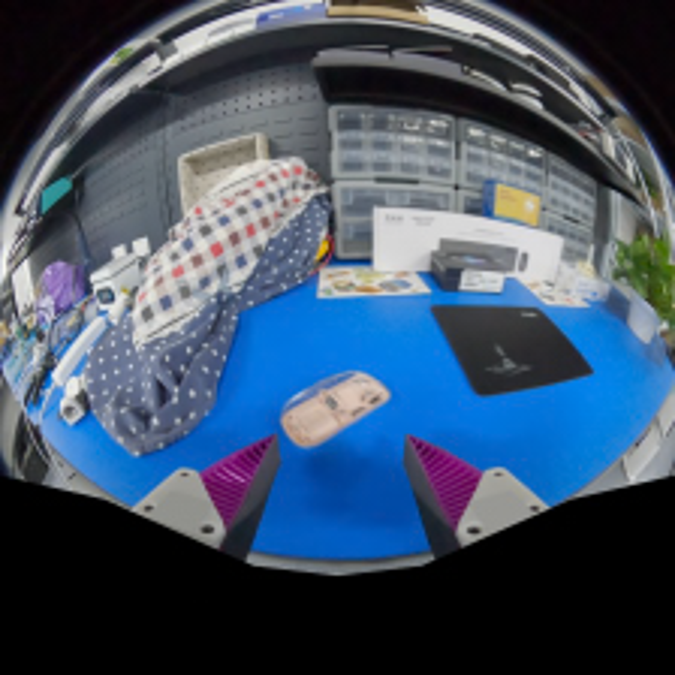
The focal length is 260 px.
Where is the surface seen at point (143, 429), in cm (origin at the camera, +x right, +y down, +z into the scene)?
(-21.1, 10.0, 21.2)

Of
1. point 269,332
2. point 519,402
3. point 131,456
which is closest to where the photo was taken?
point 131,456

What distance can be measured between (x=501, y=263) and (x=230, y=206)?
605 millimetres

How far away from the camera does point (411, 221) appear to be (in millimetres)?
497

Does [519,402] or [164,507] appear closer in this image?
[164,507]

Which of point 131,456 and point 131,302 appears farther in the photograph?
point 131,302

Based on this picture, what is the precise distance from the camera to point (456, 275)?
465mm

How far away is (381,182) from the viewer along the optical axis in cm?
51.1

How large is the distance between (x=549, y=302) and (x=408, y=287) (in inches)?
13.81

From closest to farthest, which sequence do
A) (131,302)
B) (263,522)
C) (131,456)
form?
1. (263,522)
2. (131,456)
3. (131,302)

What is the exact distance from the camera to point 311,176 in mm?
553

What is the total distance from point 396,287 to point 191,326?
0.370 metres

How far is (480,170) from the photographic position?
0.463 m

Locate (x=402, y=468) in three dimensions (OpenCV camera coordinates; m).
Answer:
(0.056, 0.115, 0.204)

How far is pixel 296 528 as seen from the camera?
16.1cm

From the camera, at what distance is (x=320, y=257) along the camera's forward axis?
0.578m

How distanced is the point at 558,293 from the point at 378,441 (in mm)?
636

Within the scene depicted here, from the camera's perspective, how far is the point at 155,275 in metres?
0.344

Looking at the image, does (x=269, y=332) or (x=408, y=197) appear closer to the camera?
(x=269, y=332)

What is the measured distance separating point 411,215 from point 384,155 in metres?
0.159

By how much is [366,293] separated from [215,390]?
12.29 inches

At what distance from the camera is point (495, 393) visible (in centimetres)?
26.6

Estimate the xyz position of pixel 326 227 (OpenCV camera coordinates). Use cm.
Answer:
(-2.5, -24.6, 56.0)
